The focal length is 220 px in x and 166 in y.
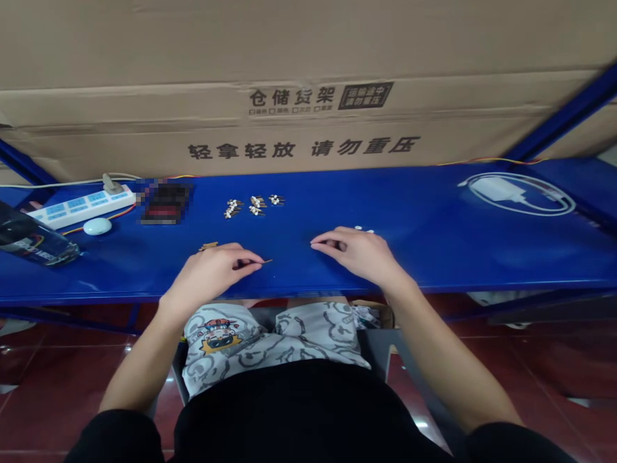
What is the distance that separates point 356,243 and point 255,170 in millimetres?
349

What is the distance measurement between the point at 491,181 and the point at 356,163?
0.869 ft

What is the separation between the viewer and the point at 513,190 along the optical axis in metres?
0.56

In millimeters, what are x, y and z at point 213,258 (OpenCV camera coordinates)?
(-120, 46, 264)

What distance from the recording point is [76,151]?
0.38 metres

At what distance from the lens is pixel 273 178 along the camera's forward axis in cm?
54.7

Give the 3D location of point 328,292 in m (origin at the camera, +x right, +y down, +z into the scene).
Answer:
(0.046, 0.198, 0.563)

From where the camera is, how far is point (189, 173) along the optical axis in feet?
1.62

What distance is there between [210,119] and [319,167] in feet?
0.91

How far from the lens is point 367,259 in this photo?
33.1 centimetres

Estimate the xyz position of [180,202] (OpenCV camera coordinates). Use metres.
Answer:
(-0.278, -0.087, 0.441)

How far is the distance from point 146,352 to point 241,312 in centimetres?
32.5

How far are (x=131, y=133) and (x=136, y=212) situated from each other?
0.20 m

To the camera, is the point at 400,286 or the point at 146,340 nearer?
the point at 146,340

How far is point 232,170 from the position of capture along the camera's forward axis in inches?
20.40

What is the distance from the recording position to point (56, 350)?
2.363 ft

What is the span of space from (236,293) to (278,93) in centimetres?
53.5

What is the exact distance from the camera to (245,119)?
0.40 meters

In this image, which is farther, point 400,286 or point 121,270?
point 121,270

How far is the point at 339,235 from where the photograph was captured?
0.37m

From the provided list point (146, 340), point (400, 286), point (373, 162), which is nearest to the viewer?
point (146, 340)

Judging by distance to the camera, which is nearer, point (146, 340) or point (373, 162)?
point (146, 340)

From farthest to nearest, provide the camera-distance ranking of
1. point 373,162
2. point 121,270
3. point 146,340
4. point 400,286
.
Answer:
point 373,162
point 121,270
point 400,286
point 146,340
